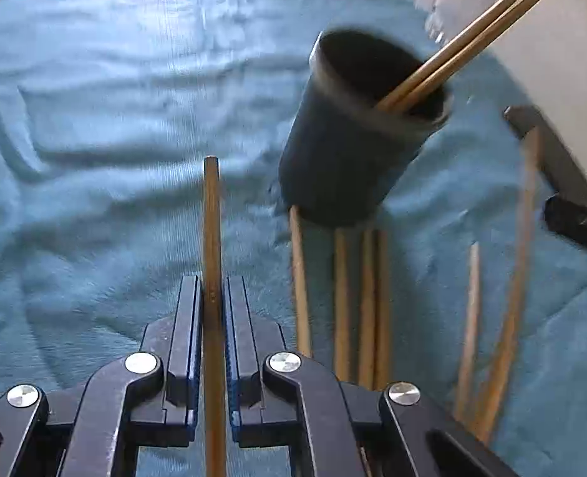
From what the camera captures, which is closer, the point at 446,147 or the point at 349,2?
the point at 446,147

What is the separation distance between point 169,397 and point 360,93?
0.694 ft

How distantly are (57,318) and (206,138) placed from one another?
0.16m

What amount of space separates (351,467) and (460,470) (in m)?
0.02

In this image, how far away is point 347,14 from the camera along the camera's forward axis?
0.42 m

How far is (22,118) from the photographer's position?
23.4cm

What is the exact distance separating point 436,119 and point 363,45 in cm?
6.8

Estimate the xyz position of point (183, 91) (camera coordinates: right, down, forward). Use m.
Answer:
(-0.087, -0.119, 0.286)

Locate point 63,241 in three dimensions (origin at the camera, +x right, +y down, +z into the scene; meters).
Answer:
(-0.136, 0.005, 0.200)

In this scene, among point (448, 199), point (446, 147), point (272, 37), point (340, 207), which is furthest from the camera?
point (272, 37)

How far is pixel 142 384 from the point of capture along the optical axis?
0.229 ft

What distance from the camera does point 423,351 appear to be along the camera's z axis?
0.735 ft

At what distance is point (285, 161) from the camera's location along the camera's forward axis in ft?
0.80

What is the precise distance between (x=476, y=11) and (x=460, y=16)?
26mm

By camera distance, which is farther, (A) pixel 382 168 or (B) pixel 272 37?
(B) pixel 272 37

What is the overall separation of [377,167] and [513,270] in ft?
0.55

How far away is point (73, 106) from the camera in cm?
25.2

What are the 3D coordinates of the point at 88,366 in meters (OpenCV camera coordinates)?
(-0.102, 0.070, 0.171)

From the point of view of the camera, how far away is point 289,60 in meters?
0.34

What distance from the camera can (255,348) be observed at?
0.284 feet

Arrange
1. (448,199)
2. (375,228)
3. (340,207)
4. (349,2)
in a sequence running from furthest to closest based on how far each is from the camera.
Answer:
(349,2) → (448,199) → (375,228) → (340,207)

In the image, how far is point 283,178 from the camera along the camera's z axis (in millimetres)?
250
